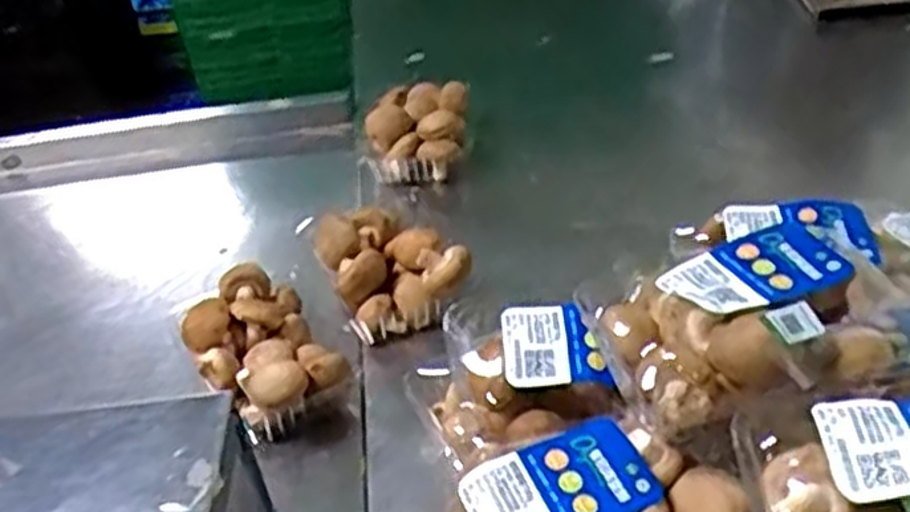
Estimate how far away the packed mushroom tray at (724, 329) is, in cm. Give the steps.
Opposite edges: (620, 392), (853, 265)
Physical size ≈ 15.3 cm
Size in the image = sqrt((853 - 620)^2 + (392 - 265)^2) = 265 px
Focal length ≈ 910 px
Distance = focal length * physical size / size in the image = 910 * 15.3 / 265 = 52.5 cm
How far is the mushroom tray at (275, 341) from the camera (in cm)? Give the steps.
Opposite edges: (228, 269), (327, 402)
Physical size ≈ 13.9 cm
Size in the image = sqrt((327 - 228)^2 + (402 - 269)^2) = 166 px
Distance = focal length * physical size / size in the image = 910 * 13.9 / 166 = 76.2 cm
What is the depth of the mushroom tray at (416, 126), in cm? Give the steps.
Opposite edges: (363, 132), (466, 132)
Physical size ≈ 11.4 cm
Size in the image = 466 - 363 = 103 px
Distance = focal length * physical size / size in the image = 910 * 11.4 / 103 = 100.7 cm
